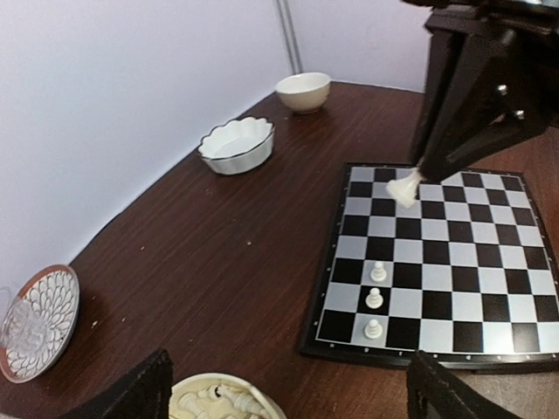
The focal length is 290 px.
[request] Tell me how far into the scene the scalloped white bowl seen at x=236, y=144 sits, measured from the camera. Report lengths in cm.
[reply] It's roughly 54.6 cm from the lens.
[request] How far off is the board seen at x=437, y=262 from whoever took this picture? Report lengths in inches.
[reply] Somewhere near 11.1 in.
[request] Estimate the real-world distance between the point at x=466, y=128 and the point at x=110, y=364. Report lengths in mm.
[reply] Just about 414 mm.
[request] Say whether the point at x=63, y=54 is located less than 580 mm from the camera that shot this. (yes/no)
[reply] yes
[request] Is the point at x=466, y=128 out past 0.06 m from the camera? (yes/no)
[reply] yes
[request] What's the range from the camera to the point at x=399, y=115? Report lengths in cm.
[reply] That's 52.6 cm.
